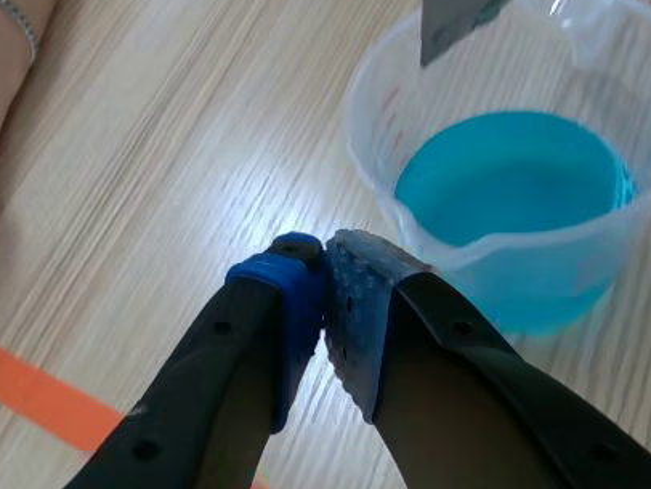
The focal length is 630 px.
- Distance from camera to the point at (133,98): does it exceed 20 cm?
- yes
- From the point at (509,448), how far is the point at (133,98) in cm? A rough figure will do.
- ~31 cm
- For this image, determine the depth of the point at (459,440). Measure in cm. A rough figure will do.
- Maybe 8 cm.
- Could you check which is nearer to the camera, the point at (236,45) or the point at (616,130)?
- That would be the point at (616,130).
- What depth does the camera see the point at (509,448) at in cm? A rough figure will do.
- 7 cm.
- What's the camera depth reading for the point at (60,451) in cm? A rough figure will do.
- I'd say 25 cm.
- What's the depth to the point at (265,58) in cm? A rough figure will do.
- It's about 33 cm away.
